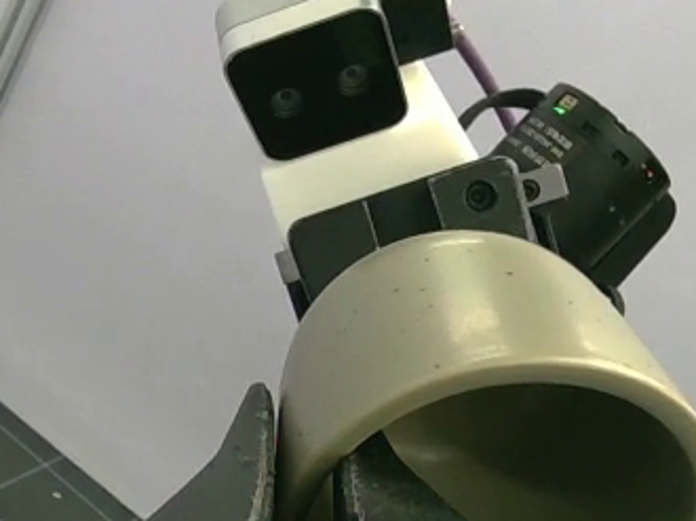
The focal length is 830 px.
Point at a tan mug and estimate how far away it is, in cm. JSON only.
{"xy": [471, 346], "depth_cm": 10.3}
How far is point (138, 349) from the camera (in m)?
0.944
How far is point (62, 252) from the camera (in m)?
0.956
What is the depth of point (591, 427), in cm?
14.2
